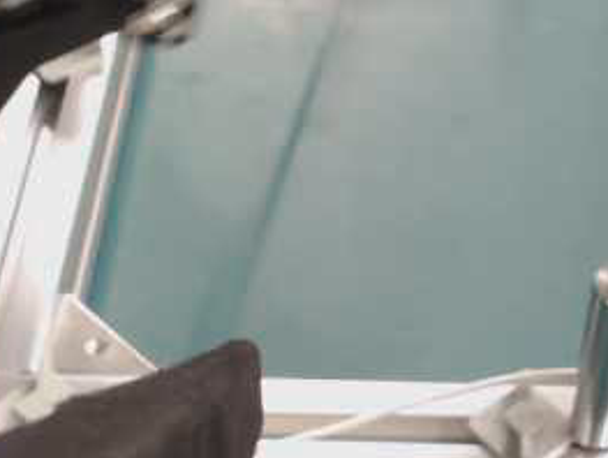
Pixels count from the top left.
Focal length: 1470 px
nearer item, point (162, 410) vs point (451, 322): point (162, 410)
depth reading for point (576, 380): 35.0 centimeters
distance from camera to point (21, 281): 39.6 centimeters
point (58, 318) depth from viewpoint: 38.7 centimeters
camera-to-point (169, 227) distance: 44.0 centimeters
